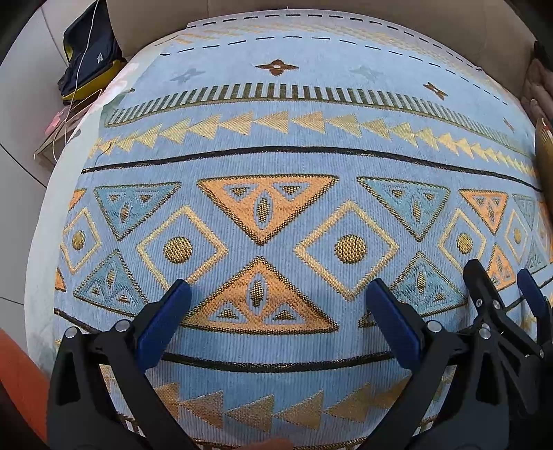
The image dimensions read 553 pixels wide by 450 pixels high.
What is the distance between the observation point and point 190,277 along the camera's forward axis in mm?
112

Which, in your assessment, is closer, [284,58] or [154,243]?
[154,243]

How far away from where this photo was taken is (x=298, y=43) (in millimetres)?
216

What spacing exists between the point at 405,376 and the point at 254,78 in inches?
10.90

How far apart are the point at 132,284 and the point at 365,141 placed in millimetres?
193

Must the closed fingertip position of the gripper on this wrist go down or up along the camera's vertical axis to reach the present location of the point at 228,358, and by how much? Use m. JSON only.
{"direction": "down", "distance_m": 0.036}

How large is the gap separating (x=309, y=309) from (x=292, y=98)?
171 millimetres

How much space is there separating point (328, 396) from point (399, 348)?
5.0cm

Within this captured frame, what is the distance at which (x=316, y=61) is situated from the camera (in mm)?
198

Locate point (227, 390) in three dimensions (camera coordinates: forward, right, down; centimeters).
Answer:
(8.6, -2.6, 8.9)

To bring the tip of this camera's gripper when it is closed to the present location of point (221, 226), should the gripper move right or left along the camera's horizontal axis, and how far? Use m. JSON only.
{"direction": "left", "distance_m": 0.032}

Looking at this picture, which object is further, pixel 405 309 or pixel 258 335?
pixel 258 335

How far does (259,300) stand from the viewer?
0.107 m

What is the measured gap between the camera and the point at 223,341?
0.098m

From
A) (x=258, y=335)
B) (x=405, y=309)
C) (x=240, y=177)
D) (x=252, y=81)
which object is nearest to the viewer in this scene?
(x=405, y=309)

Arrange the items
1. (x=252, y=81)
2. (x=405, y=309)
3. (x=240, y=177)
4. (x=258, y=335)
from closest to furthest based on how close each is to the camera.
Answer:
(x=405, y=309) < (x=258, y=335) < (x=240, y=177) < (x=252, y=81)

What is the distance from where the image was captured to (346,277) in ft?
0.365

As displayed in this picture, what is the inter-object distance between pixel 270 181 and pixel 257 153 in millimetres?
26

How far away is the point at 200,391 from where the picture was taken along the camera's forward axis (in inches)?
3.31

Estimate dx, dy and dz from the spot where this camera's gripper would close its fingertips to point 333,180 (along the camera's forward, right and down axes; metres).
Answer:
(0.003, 0.037, -0.062)

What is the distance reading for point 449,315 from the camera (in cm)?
9.7

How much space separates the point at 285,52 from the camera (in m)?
0.206

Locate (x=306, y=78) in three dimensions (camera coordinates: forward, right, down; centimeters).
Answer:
(18.5, 3.1, -15.0)

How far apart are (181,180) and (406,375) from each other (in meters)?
0.193

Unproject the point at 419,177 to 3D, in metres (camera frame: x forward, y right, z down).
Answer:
(0.135, 0.109, -0.035)

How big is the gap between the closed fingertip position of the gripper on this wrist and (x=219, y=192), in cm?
6.5

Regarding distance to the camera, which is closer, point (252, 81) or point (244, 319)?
point (244, 319)
